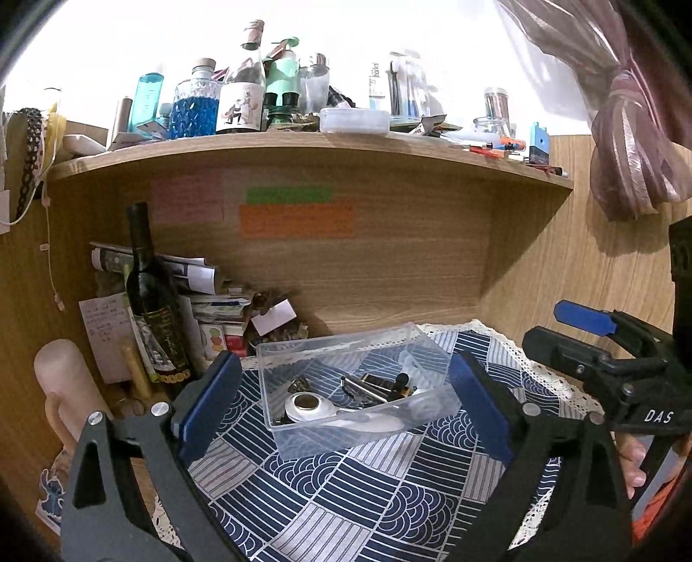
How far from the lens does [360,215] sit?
1.539ft

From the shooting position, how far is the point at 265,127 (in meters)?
0.263

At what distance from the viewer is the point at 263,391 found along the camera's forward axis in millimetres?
272

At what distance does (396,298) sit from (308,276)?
0.614 feet

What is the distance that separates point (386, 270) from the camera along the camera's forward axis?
517 mm

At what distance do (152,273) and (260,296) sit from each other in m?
0.206

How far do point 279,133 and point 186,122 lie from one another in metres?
0.116

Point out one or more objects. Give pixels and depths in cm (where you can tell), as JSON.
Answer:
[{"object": "blue-and-white patterned cloth", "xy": [346, 484], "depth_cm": 22.7}, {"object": "clear plastic box", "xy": [303, 354]}, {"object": "dark wine bottle", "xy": [152, 298], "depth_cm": 26.1}, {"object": "silver magnifier", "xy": [329, 410]}, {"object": "shelf", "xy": [303, 151]}, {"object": "pale bottle", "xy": [65, 389]}]

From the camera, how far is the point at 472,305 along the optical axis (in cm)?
59.0

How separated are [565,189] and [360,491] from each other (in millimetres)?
529

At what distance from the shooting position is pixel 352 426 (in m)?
0.258

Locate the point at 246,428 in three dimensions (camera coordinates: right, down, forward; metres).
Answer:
(-0.129, 0.193, 0.289)

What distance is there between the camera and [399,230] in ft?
1.618

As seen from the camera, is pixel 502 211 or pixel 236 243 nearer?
pixel 236 243

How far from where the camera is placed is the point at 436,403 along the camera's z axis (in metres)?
0.297

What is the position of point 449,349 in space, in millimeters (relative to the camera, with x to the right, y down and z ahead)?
(206, 140, 488)

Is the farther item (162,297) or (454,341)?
(454,341)
